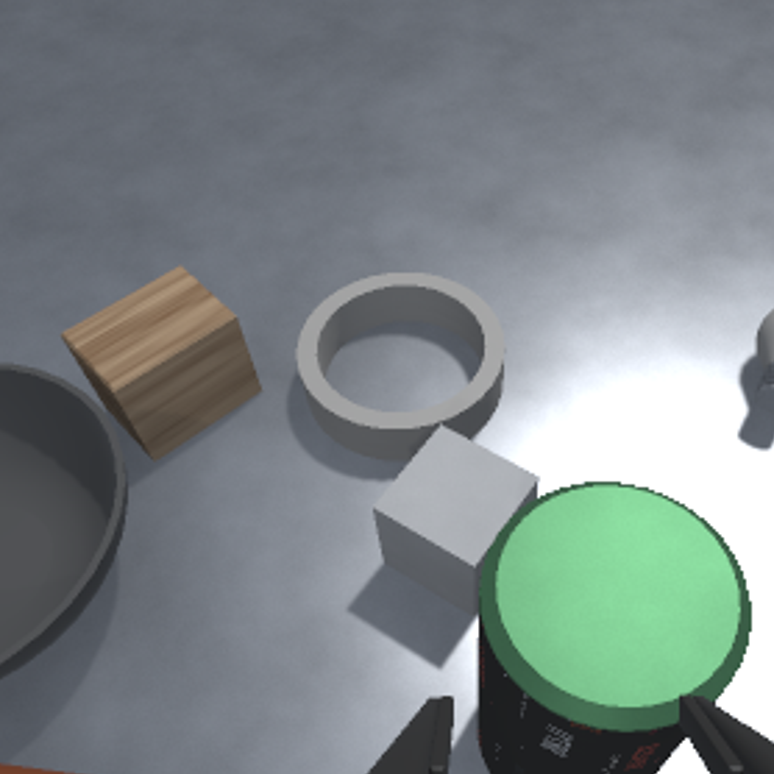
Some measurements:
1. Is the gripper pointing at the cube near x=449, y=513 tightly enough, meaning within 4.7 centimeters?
yes
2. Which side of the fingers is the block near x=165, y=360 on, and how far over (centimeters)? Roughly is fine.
Close to 14 centimeters to the left.
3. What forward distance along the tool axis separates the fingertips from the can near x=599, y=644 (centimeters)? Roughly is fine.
5 centimeters forward.
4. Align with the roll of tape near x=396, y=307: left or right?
The roll of tape near x=396, y=307? left.
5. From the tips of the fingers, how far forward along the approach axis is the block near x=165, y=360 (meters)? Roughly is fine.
Still 0.19 meters.
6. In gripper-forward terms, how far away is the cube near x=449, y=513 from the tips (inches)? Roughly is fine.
Roughly 6 inches ahead of the tips.
